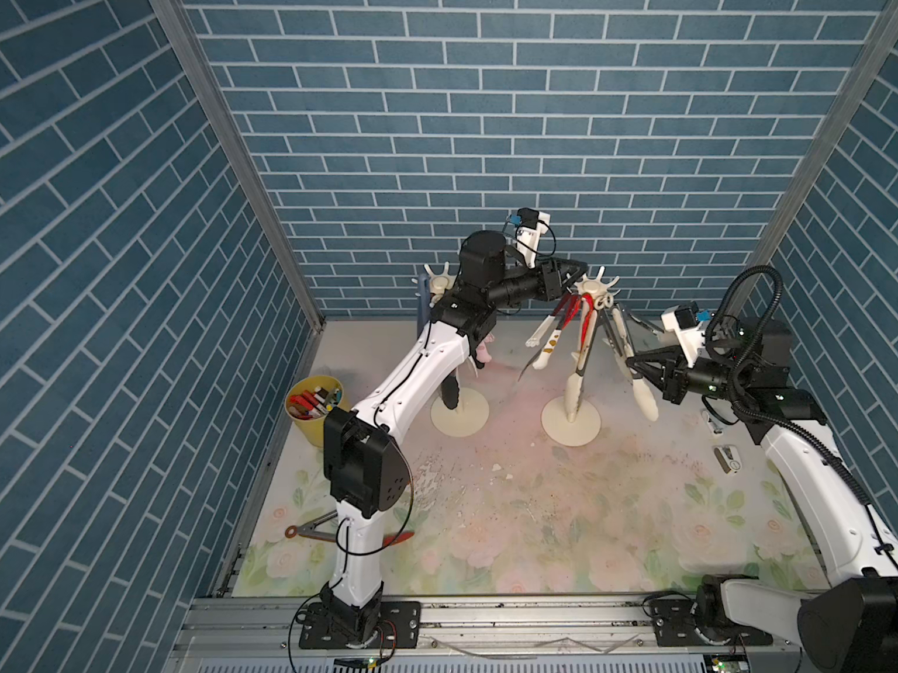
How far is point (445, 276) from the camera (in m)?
0.74
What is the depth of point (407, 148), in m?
0.90
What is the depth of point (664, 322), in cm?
64.9
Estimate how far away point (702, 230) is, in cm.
104.9
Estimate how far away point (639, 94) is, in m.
0.82
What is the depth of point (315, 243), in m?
1.07
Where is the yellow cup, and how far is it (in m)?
(309, 383), 0.910 m
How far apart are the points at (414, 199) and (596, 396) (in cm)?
63.8
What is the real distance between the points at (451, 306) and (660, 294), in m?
0.78
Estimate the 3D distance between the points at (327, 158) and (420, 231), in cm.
24.8
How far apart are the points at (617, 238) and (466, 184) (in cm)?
39.0
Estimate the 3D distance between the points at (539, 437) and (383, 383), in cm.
52.2
